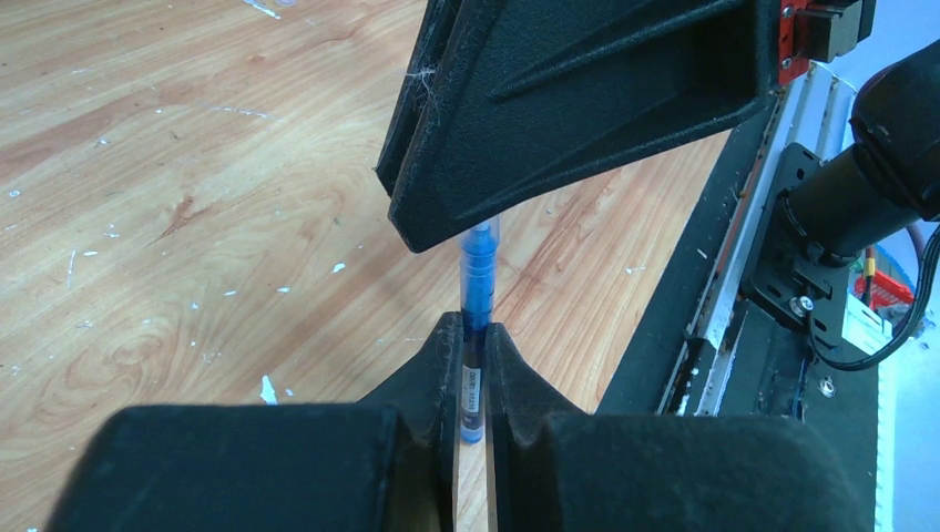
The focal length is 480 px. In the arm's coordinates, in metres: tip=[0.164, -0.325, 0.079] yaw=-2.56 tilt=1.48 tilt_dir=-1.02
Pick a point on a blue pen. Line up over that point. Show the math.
Blue pen: at (474, 254)
Going straight down, the gripper lands at: (476, 330)
Error right in the picture ~ -0.010 m
Error up in the picture ~ 0.005 m
Picture right, in the arm's axes = (cos(yaw), sin(yaw)) = (cos(-2.56), sin(-2.56)) = (-0.836, -0.549)
Picture up, in the arm's axes = (-sin(yaw), cos(yaw)) = (0.549, -0.836)
Move = error right * picture right + error up * picture up = -0.010 * (-0.836, -0.549) + 0.005 * (0.549, -0.836) = (0.011, 0.001) m
New position = tip + move = (0.164, -0.325) + (0.011, 0.001) = (0.175, -0.324) m
Distance to move = sqrt(0.011**2 + 0.001**2) = 0.011 m
Lined up already (within 0.02 m)? 0.011 < 0.02, so yes
